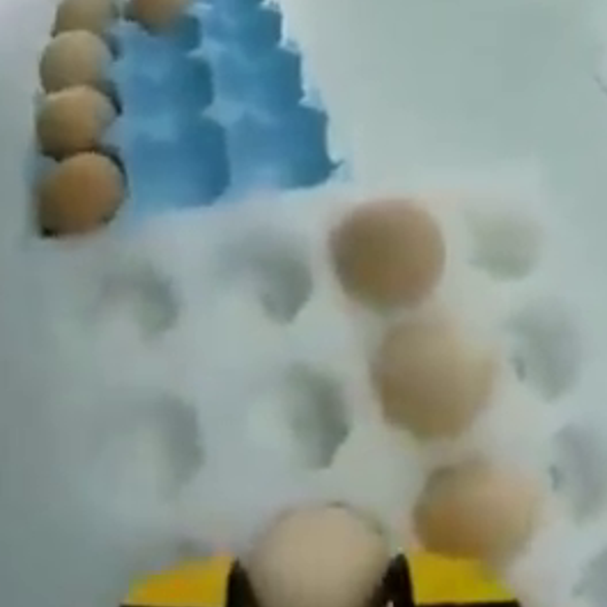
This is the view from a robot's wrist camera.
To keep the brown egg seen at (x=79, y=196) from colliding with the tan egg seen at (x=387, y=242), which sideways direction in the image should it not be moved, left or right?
Right.
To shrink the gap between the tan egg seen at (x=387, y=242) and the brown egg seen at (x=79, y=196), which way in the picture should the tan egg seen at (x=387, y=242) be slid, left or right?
Left.
